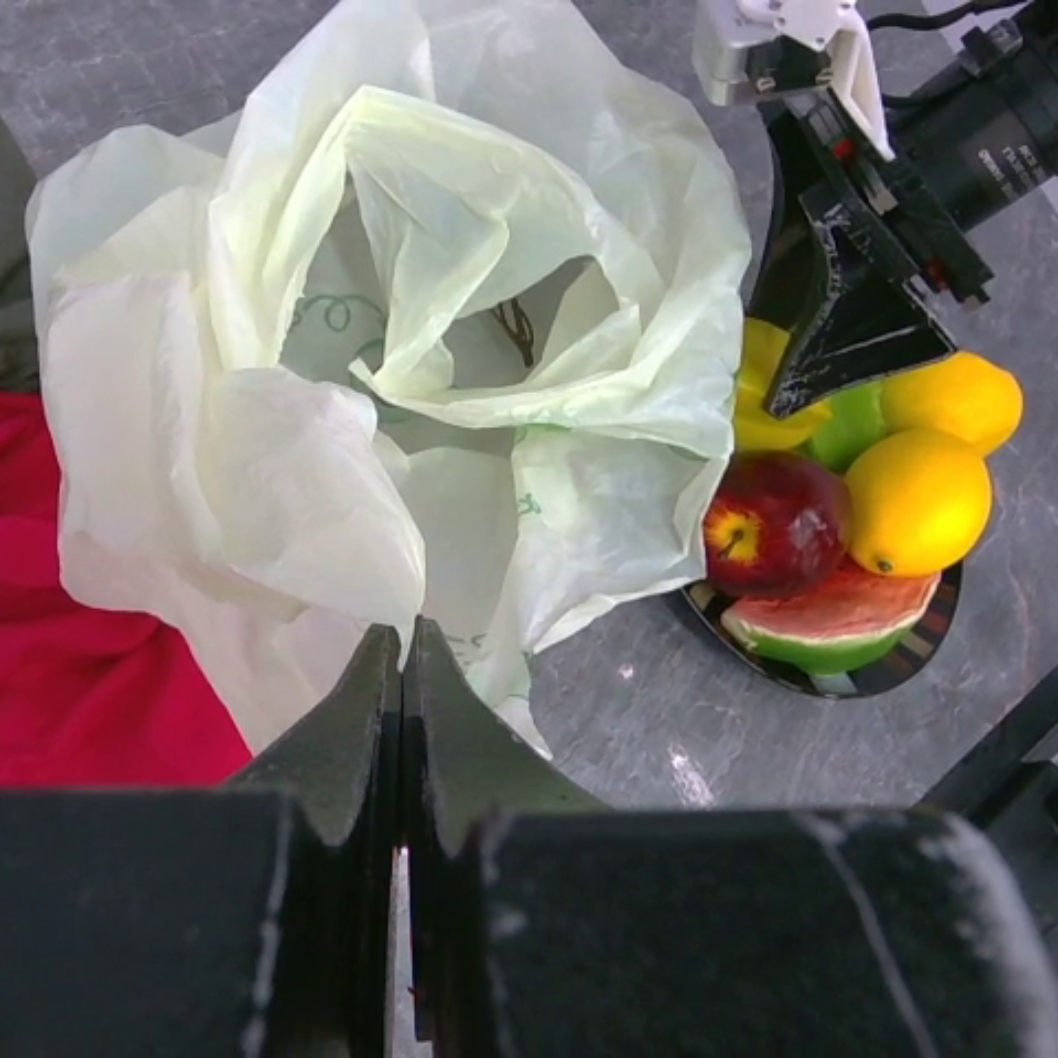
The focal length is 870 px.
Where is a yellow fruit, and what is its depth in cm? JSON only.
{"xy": [922, 490], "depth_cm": 41.3}
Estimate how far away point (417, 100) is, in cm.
32.8
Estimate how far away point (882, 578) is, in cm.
43.0
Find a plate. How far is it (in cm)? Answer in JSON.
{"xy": [878, 677], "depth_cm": 45.4}
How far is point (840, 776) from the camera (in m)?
0.460
